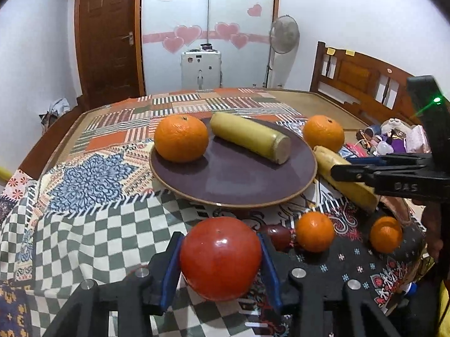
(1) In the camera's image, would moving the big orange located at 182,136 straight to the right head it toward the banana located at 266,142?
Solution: yes
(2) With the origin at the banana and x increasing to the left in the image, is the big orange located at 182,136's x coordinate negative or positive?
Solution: positive
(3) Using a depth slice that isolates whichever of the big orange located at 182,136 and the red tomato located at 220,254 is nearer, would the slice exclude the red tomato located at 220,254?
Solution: no
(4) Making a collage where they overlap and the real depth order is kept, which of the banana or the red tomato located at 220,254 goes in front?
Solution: the red tomato
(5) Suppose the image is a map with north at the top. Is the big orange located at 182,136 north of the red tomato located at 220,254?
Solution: yes
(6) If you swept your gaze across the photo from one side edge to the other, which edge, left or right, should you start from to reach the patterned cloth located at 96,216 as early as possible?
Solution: left
